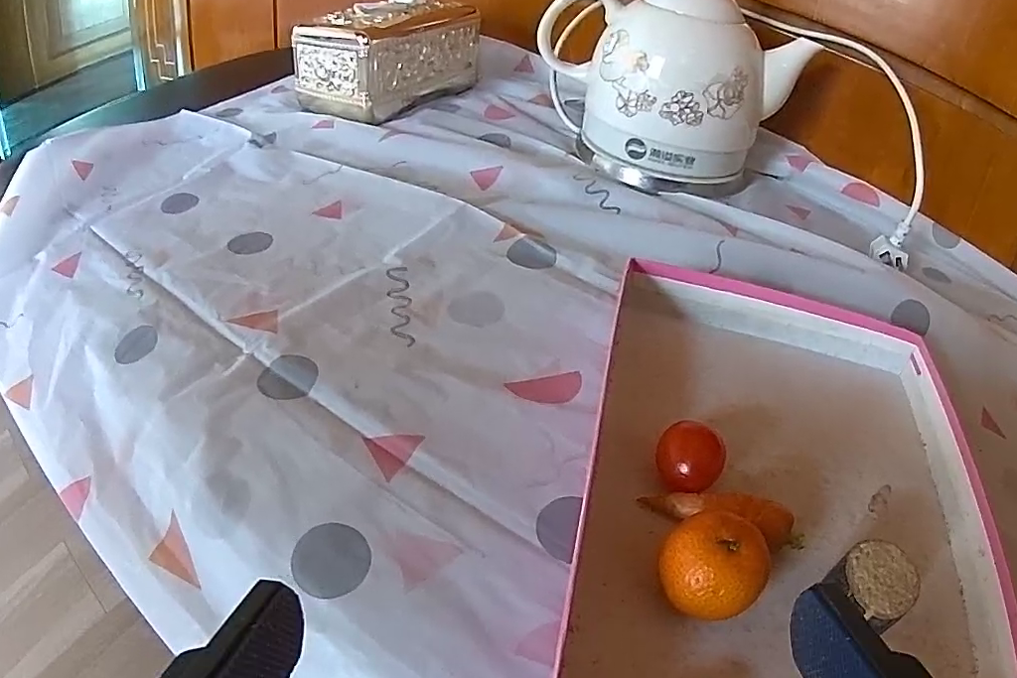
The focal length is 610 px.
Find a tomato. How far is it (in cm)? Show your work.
Location: (690, 454)
Edges: (690, 420), (690, 491)
Size in the image = 491 - 420 = 71 px
Physical size ≈ 2.9 cm
Distance from the camera = focal length × physical size / size in the image = 610 × 2.9 / 71 = 24.9 cm
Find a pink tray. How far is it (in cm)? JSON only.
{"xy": [828, 404], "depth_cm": 30.5}
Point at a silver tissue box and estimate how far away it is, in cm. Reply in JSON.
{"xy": [364, 60], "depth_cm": 46.8}
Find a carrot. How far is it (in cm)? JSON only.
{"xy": [768, 516], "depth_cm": 22.4}
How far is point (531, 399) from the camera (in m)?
0.285
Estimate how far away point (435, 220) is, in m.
0.387
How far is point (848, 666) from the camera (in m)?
0.084
